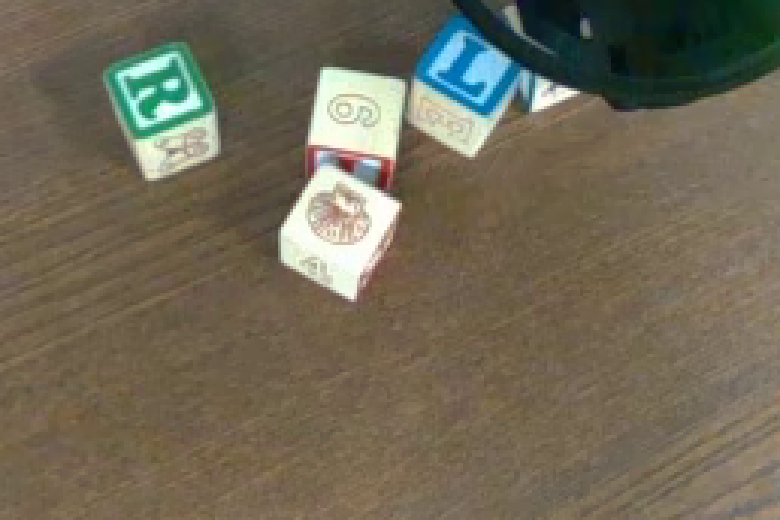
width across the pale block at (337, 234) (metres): 0.03
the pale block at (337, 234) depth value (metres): 0.32
